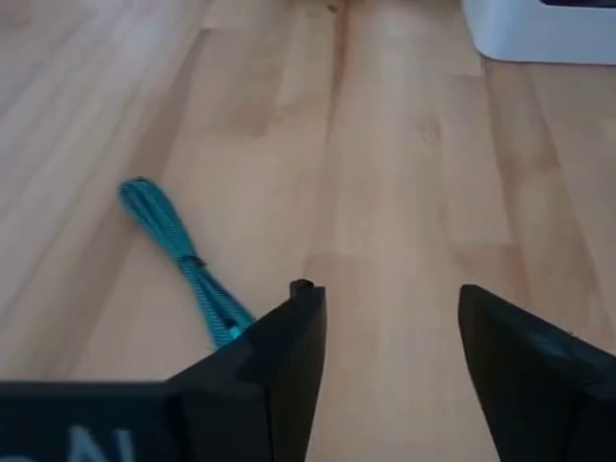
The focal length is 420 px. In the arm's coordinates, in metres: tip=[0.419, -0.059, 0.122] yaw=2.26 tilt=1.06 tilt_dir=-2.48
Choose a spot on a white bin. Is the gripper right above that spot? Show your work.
White bin: pixel (522, 30)
Where the gripper would land: (369, 436)
Gap right in the picture ≈ 0.139 m
Gap up in the picture ≈ 0.329 m
Picture right, in the arm's axes = (cos(yaw), sin(yaw)) = (cos(2.26), sin(2.26)) = (-0.636, 0.772)
Picture up, in the arm's axes = (-sin(yaw), cos(yaw)) = (-0.772, -0.636)
Move = gap right · picture right + gap up · picture up = 0.139 · (-0.636, 0.772) + 0.329 · (-0.772, -0.636) = (-0.342, -0.102) m
Goal = tip + move = (0.419, -0.059) + (-0.342, -0.102) = (0.077, -0.161) m
Distance to move = √((-0.342)² + (-0.102)²) = 0.357 m
Lined up (within 0.02 m)? 0.357 ≥ 0.02, so no
